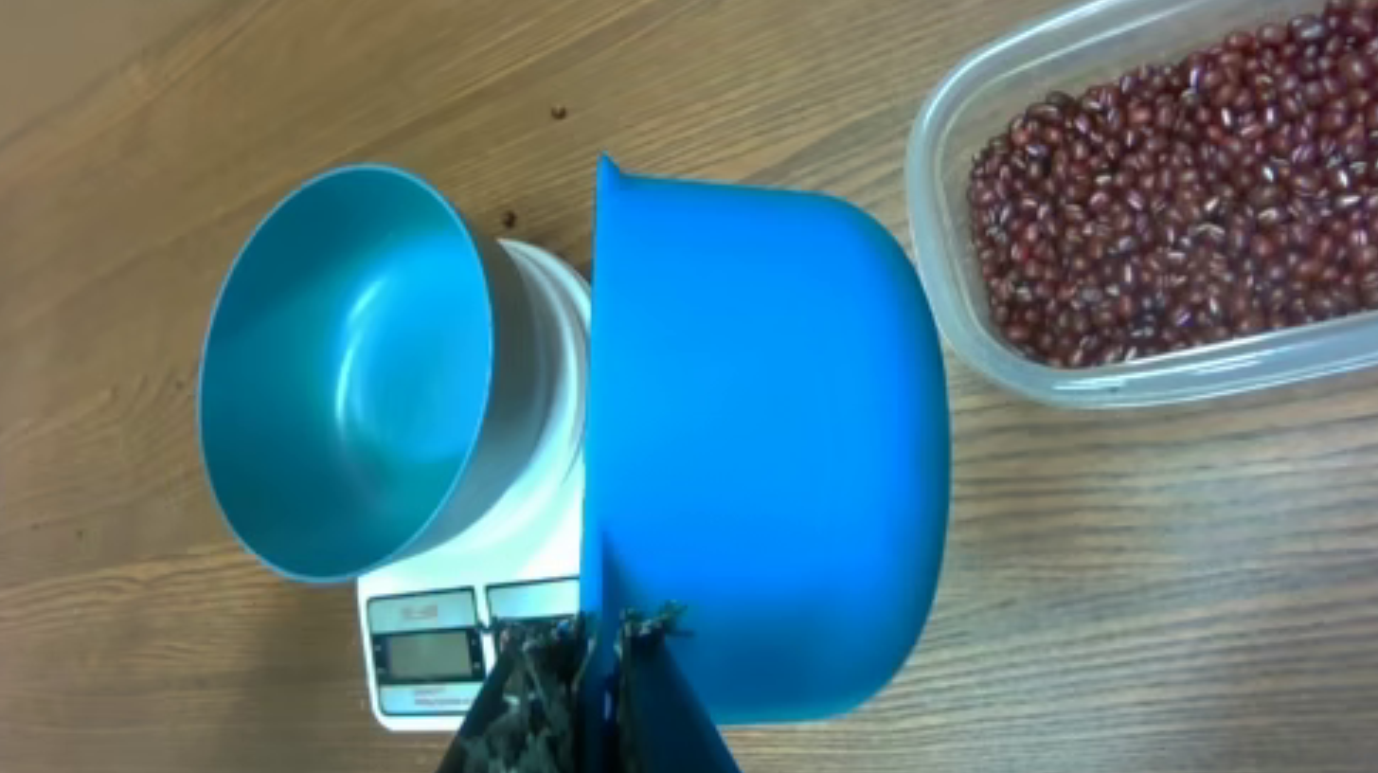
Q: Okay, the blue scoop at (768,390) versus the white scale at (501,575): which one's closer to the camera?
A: blue scoop
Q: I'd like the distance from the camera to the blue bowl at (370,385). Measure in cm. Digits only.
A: 43.8
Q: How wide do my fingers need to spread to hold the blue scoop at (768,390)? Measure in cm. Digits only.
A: 4.1
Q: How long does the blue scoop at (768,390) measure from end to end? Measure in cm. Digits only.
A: 6.5
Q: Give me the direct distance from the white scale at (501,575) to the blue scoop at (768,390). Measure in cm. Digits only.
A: 32.3
